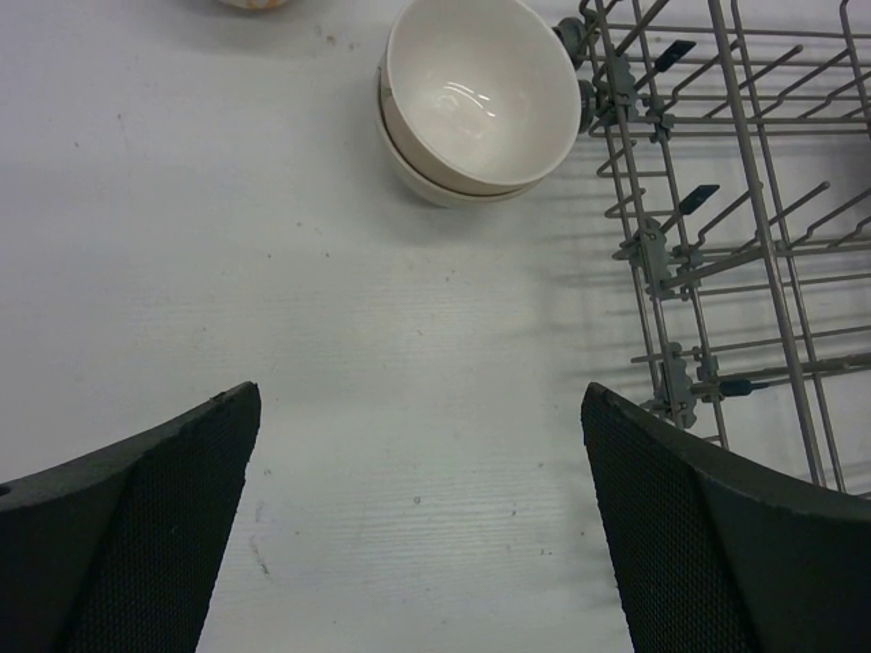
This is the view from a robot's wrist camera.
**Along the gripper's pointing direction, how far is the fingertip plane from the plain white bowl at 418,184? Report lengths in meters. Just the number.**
0.190

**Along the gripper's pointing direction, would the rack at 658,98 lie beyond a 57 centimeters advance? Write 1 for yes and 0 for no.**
0

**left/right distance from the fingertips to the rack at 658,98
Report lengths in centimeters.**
right 16.0

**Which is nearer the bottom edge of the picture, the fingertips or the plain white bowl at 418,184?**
the fingertips

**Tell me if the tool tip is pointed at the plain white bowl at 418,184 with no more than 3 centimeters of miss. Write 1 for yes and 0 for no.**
0

